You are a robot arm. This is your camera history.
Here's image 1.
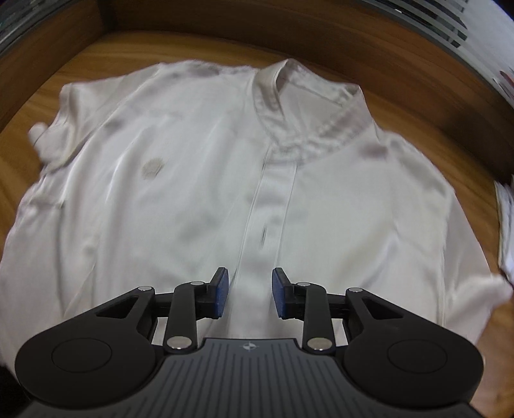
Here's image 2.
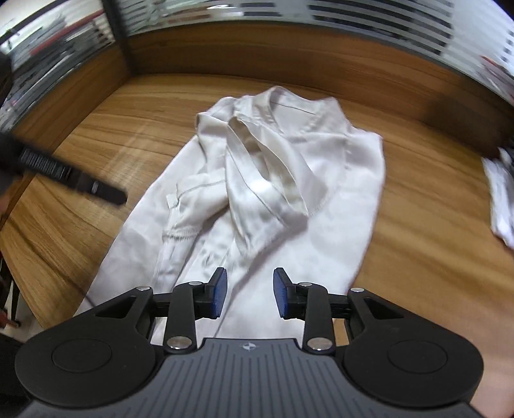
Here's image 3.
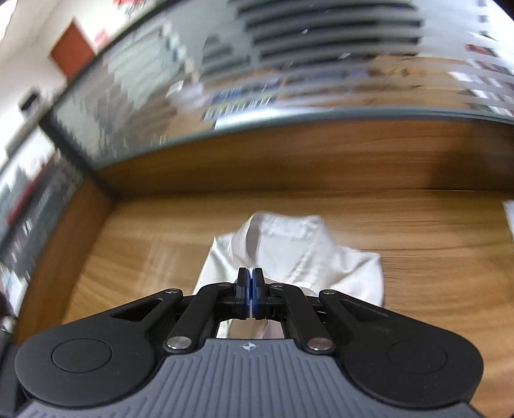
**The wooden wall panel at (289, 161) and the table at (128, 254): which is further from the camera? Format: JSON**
{"answer": "table"}

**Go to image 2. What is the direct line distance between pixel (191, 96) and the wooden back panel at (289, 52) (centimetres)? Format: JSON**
{"answer_cm": 22.3}

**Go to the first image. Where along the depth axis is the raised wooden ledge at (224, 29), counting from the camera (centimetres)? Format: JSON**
{"answer_cm": 33.5}

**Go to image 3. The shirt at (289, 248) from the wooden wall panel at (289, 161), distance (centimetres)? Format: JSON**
{"answer_cm": 13.2}

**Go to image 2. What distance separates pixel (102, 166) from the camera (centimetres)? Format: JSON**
{"answer_cm": 38.1}

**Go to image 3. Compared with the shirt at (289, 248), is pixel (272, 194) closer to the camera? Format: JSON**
{"answer": false}

